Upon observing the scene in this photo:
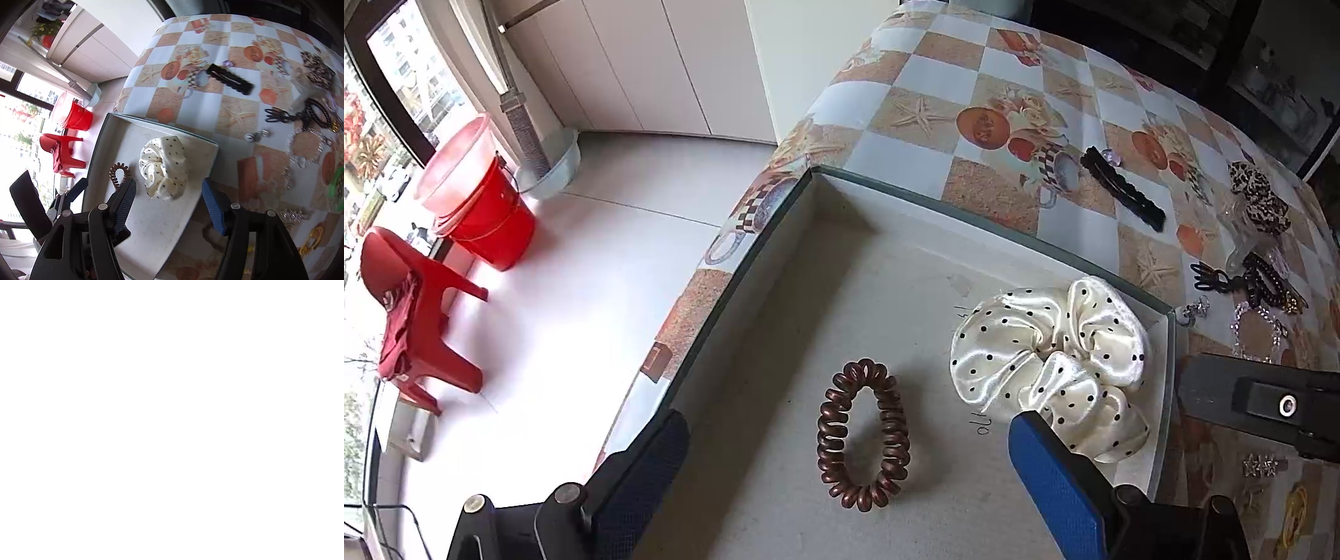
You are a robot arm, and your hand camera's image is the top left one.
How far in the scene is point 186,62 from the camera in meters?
0.226

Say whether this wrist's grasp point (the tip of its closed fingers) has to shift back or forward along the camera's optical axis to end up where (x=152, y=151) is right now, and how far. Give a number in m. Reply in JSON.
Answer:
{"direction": "forward", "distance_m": 0.038}

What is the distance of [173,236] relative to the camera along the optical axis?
0.176 metres

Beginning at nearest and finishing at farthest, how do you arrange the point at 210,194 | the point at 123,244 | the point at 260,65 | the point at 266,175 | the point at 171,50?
the point at 210,194 → the point at 266,175 → the point at 260,65 → the point at 123,244 → the point at 171,50

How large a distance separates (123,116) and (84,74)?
4.836ft

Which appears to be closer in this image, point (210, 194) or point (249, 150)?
point (210, 194)

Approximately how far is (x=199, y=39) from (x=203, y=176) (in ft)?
0.959

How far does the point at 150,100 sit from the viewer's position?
0.798 ft

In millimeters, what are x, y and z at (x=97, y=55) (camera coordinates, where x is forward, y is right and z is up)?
(760, -577, 738)

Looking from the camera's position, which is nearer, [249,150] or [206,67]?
[249,150]

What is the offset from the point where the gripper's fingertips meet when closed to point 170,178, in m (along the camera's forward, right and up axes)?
(0.017, 0.001, 0.001)

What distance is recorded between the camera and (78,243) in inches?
2.01

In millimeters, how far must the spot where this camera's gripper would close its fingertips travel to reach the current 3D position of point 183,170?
26

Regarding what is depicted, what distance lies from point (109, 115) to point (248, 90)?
0.832 feet

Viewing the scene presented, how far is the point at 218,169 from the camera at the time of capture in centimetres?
17.3

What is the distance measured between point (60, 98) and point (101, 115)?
2.032 feet

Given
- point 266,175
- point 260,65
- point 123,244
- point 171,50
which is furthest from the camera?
point 171,50

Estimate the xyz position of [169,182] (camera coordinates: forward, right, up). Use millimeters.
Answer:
(147, 1, -40)

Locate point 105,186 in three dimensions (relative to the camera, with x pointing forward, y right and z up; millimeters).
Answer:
(249, -134, -82)

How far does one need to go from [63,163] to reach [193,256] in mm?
1381

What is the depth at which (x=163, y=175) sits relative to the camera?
151 mm

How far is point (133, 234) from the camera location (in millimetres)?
203

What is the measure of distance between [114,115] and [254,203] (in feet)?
0.915

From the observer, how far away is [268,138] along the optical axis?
5.79 inches

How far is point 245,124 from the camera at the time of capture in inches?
6.51

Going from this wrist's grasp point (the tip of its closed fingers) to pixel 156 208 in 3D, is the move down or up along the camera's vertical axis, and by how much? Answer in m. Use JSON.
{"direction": "down", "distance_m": 0.060}
